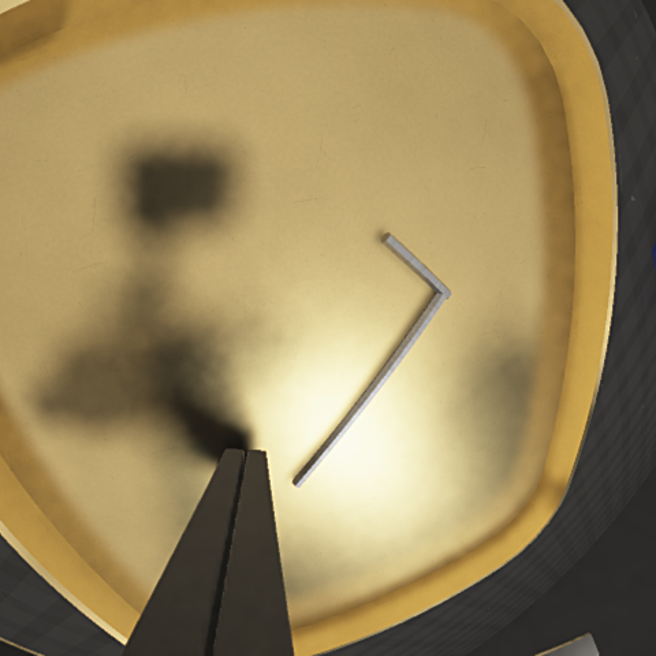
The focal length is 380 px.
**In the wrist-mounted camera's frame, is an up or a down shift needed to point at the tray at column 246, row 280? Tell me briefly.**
Up in the wrist-cam view.

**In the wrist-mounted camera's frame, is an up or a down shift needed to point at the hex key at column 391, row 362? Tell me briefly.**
Up in the wrist-cam view.

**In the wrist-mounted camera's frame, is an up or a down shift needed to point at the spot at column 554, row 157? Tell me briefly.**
Up in the wrist-cam view.

